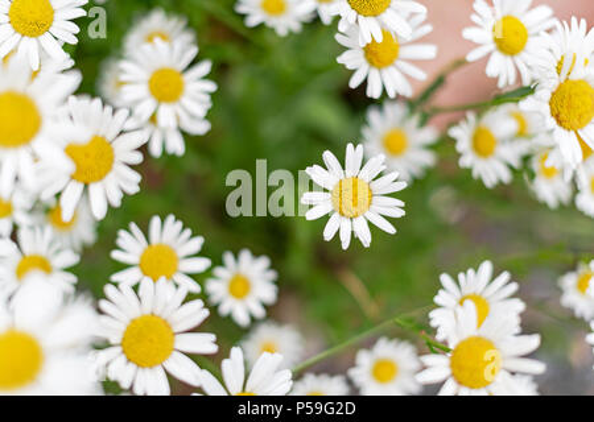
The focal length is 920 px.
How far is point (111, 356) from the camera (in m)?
0.176
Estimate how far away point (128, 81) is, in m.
0.202
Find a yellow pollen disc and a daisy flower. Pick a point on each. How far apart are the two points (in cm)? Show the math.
Yellow pollen disc: pixel (475, 363), depth ≈ 17.5 cm
Daisy flower: pixel (482, 358), depth ≈ 17.5 cm
Offset in the image plane ≈ 0.2 cm
Depth offset = 17.5 − 17.5 = 0.0 cm
Distance = √(offset in the image plane² + depth offset²) = √(0.2² + 0.0²) = 0.2 cm
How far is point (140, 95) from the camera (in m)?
0.199
